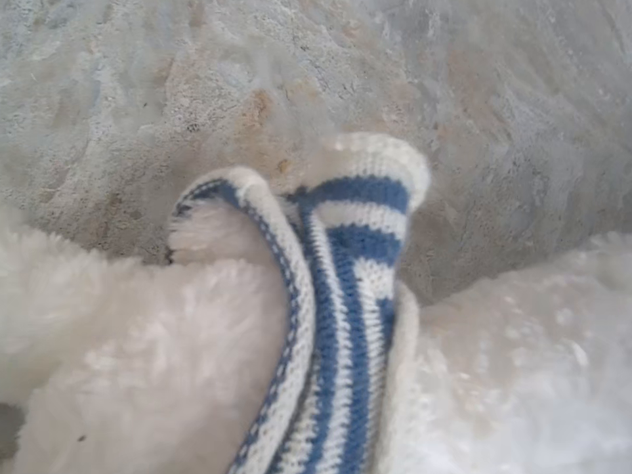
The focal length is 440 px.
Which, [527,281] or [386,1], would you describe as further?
[386,1]

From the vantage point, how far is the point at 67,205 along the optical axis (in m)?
0.21

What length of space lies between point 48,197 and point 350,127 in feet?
0.59

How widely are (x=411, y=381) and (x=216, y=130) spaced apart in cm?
18.8

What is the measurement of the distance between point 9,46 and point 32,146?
5.4 cm

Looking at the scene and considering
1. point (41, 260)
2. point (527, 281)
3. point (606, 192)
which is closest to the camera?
point (41, 260)

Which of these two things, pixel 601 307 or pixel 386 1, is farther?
pixel 386 1

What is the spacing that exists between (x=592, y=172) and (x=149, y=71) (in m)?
0.30

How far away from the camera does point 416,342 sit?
129 millimetres

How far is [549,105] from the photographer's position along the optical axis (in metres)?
0.37

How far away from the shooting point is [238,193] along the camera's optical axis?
0.14m

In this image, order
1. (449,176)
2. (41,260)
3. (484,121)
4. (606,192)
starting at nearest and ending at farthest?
1. (41,260)
2. (449,176)
3. (484,121)
4. (606,192)

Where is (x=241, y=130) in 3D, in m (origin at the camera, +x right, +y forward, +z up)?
(-0.046, 0.264, 0.056)

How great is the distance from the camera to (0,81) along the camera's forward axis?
0.22m

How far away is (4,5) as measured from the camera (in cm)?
22.8

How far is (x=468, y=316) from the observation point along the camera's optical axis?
145 millimetres

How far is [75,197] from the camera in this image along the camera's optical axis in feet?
0.70

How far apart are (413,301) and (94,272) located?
0.316ft

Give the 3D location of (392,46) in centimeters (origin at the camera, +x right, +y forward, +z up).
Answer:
(4.3, 32.6, 11.1)

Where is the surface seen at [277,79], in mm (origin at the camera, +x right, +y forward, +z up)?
(-27, 284, 86)

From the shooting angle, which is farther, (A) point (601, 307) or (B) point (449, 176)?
(B) point (449, 176)

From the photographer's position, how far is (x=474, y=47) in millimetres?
353

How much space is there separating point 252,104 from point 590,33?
27.0cm
